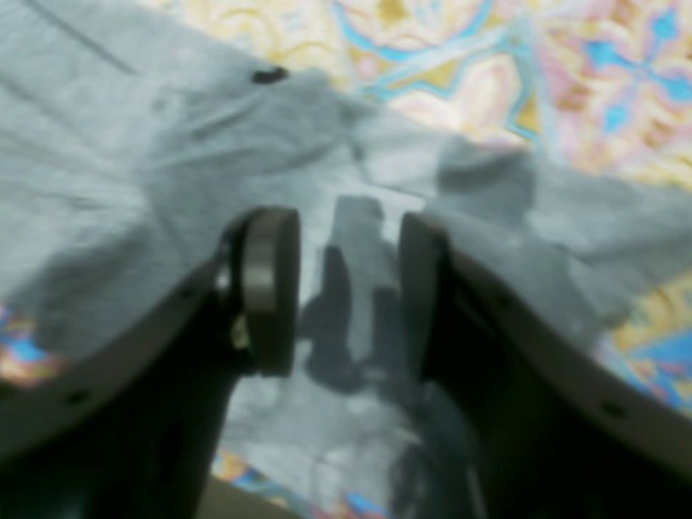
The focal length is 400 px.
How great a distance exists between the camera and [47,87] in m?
0.197

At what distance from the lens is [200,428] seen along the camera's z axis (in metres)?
0.079

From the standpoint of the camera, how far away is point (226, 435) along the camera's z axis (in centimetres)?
21.5

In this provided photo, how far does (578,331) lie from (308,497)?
0.171 m

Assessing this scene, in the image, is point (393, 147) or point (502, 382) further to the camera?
point (393, 147)

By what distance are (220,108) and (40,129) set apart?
9.3 cm

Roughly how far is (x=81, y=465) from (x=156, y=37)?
20.9 cm

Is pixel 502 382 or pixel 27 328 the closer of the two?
pixel 502 382

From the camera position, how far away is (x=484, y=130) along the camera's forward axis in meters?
0.196

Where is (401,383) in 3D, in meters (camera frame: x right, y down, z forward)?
(0.029, 0.066, 0.209)

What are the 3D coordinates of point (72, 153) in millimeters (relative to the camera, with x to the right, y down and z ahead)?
(-139, -54, 199)

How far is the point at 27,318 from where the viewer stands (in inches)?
8.21

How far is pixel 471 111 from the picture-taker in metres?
0.195

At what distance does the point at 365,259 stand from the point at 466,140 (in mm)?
77

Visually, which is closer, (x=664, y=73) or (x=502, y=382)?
(x=502, y=382)

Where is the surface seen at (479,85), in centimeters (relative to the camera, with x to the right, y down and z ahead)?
(6.5, -8.5, 19.3)

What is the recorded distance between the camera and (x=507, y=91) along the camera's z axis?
19.3cm

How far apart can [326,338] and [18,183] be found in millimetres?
178

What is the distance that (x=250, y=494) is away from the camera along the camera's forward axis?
0.711ft

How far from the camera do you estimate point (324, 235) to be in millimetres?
203

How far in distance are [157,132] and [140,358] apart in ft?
0.548
